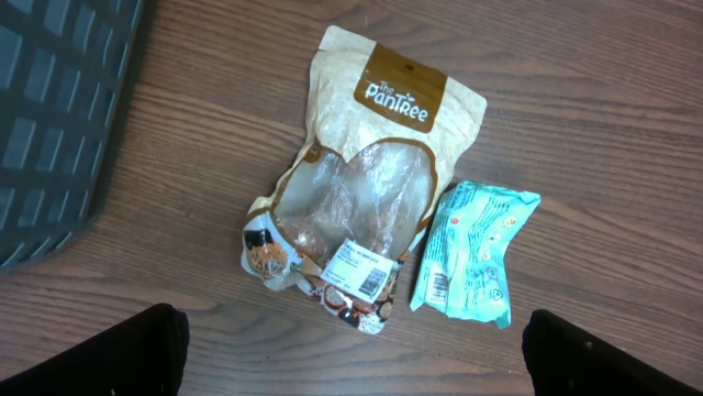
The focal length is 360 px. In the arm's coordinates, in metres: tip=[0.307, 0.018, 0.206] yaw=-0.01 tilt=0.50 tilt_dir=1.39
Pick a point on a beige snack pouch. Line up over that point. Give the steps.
Beige snack pouch: at (333, 232)
Spot straight below the gripper: (329, 250)
Error right in the picture ≈ 0.003 m
Error up in the picture ≈ 0.015 m
Picture right, in the arm's axes = (cos(yaw), sin(yaw)) = (cos(-0.01), sin(-0.01)) = (1.000, -0.010)
Picture up, in the arm's axes = (-sin(yaw), cos(yaw)) = (0.010, 1.000)
Move = error right × picture right + error up × picture up = 0.003 × (1.000, -0.010) + 0.015 × (0.010, 1.000) = (0.003, 0.015) m
New position = tip + move = (0.307, 0.018) + (0.003, 0.015) = (0.310, 0.033) m
Distance to move = √(0.003² + 0.015²) = 0.015 m
Already lined up (within 0.02 m)? 0.015 < 0.02, so yes
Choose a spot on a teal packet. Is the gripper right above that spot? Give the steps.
Teal packet: at (484, 212)
Spot straight below the gripper: (329, 250)
Error right in the picture ≈ 0.124 m
Error up in the picture ≈ 0.030 m
Picture right, in the arm's axes = (cos(yaw), sin(yaw)) = (cos(-0.01), sin(-0.01)) = (1.000, -0.010)
Picture up, in the arm's axes = (-sin(yaw), cos(yaw)) = (0.010, 1.000)
Move = error right × picture right + error up × picture up = 0.124 × (1.000, -0.010) + 0.030 × (0.010, 1.000) = (0.124, 0.029) m
New position = tip + move = (0.307, 0.018) + (0.124, 0.029) = (0.431, 0.047) m
Distance to move = √(0.124² + 0.029²) = 0.127 m
Lined up (within 0.02 m)? 0.127 ≥ 0.02, so no
